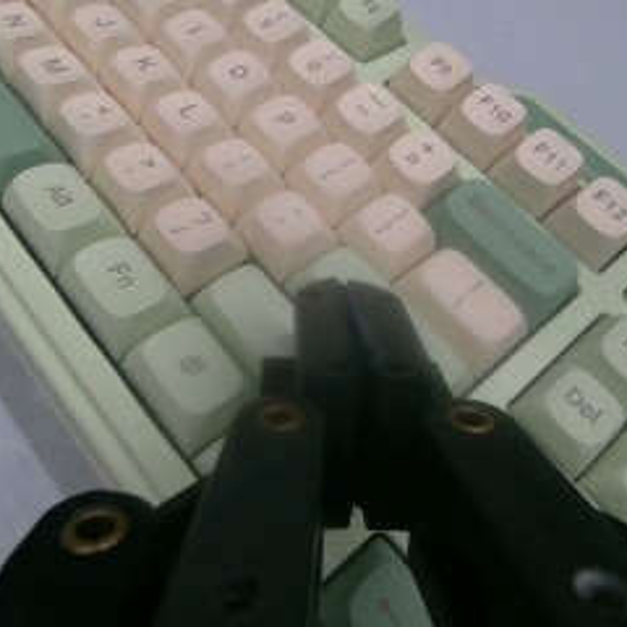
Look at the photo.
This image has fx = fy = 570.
Which way should the wrist camera pan, left or right, to push the keyboard at (171, 158) out of the image soonest? Answer: right
After a vertical flip of this frame, where would the key at (124, 296) appear: right or left? Answer: left
